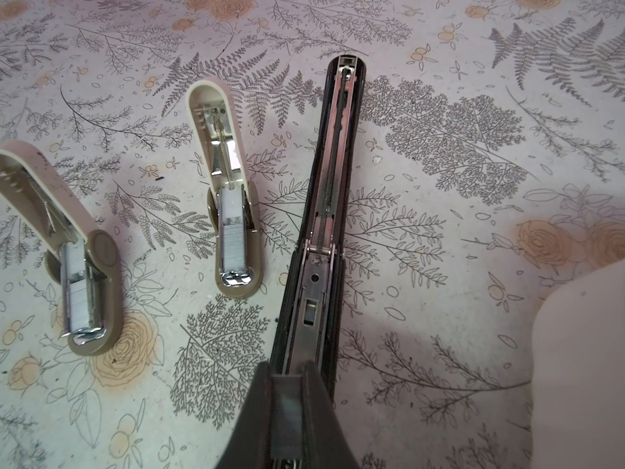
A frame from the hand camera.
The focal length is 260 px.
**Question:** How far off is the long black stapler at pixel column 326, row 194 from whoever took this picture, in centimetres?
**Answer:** 14.9 centimetres

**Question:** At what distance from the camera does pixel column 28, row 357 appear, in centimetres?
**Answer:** 14.0 centimetres

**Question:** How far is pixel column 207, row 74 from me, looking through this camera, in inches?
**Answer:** 9.0 inches

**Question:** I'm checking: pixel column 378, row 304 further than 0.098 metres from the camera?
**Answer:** yes

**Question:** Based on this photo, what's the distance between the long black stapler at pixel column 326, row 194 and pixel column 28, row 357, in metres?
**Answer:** 0.196 metres

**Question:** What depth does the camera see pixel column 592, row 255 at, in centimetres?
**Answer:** 16.5 centimetres

